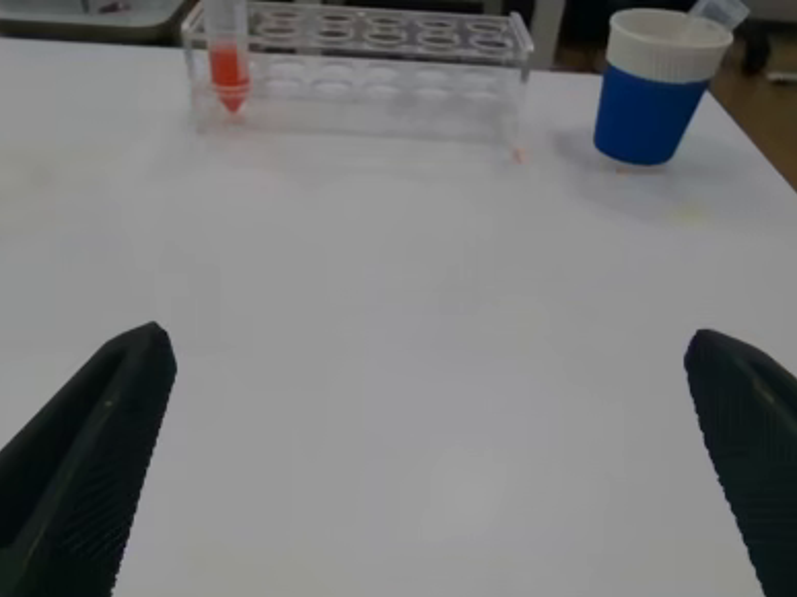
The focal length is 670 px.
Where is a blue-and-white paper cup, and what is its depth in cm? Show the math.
Position in the image: (666, 50)
Edge pixels: (602, 80), (702, 94)
Size in pixels = √((702 - 602)² + (94 - 80)²) = 101 px
Actual size ≈ 6.5 cm
Distance from the camera = focal length · actual size / size in pixels = 670 · 6.5 / 101 = 43.1 cm
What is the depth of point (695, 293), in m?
0.383
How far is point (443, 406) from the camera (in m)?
0.311
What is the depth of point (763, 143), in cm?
227.2
